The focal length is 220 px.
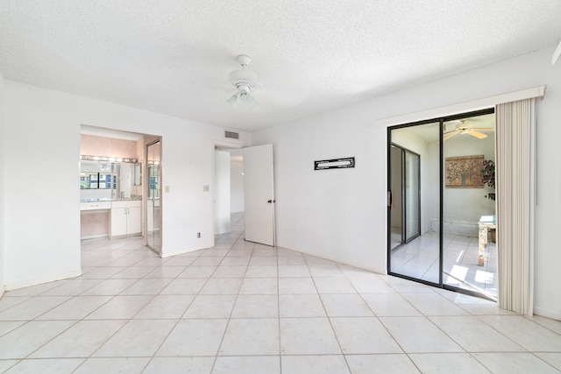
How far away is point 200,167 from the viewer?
434 centimetres

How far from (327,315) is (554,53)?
295 cm

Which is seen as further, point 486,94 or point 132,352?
point 486,94

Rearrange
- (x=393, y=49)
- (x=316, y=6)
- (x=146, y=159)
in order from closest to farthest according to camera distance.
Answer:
1. (x=316, y=6)
2. (x=393, y=49)
3. (x=146, y=159)

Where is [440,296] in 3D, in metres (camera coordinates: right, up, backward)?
(1.78, -1.22, -2.48)

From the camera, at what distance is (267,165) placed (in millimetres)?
4609

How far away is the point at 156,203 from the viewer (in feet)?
14.7

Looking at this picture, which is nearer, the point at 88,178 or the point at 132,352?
the point at 132,352

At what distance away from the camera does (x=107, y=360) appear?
1.58 m

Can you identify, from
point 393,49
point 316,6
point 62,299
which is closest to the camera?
point 316,6

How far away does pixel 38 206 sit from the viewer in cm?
279

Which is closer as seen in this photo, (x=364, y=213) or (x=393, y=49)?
(x=393, y=49)

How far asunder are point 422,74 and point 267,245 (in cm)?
378

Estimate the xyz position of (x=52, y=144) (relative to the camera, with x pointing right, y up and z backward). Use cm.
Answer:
(-296, 55, -288)

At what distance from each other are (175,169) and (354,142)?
3.11 metres

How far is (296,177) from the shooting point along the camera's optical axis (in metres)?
4.24

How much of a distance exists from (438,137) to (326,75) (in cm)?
159

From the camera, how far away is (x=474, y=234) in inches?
116

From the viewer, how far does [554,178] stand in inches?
79.0

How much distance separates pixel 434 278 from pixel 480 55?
2.54 metres

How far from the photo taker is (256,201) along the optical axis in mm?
4848

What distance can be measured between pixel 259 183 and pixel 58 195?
309 cm

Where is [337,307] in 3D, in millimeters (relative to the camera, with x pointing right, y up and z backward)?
(585, -1232, -2262)
